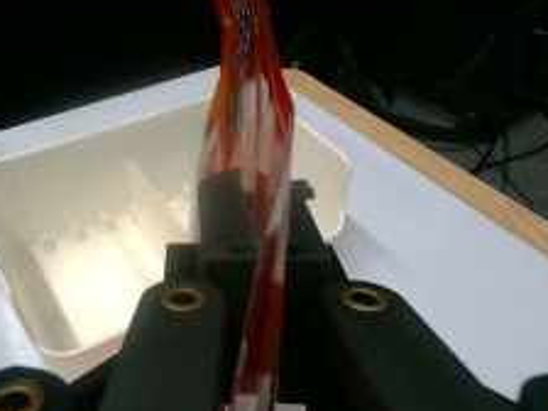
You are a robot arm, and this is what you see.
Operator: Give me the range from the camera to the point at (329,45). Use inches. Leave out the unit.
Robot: 61.2
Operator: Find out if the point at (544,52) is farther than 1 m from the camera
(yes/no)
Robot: yes
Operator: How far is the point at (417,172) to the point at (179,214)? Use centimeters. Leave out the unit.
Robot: 23.3
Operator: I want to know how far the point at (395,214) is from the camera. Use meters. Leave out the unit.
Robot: 0.479
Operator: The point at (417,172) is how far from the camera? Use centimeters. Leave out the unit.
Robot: 52.6
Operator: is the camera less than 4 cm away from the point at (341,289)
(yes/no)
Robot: no
